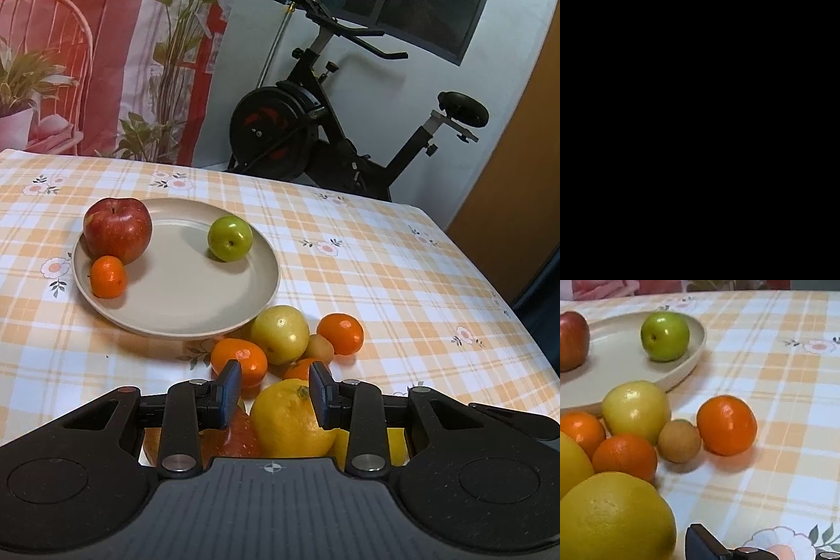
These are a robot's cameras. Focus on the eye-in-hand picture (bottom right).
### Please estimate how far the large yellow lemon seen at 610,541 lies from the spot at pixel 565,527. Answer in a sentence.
The Euclidean distance from the large yellow lemon seen at 610,541 to the spot at pixel 565,527 measures 0.7 inches.

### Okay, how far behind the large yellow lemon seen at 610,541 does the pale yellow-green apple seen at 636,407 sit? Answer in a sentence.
With the large yellow lemon seen at 610,541 set to zero depth, the pale yellow-green apple seen at 636,407 sits at 4.6 inches.

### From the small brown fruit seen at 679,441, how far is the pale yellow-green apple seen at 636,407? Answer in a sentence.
The actual distance between the small brown fruit seen at 679,441 and the pale yellow-green apple seen at 636,407 is close to 1.4 inches.

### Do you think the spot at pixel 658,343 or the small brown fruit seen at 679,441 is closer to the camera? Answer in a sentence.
Checking the spot at pixel 658,343 against the small brown fruit seen at 679,441, the one with less depth is the small brown fruit seen at 679,441.

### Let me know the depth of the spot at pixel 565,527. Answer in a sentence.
The spot at pixel 565,527 appears at a camera distance of 4.7 inches.

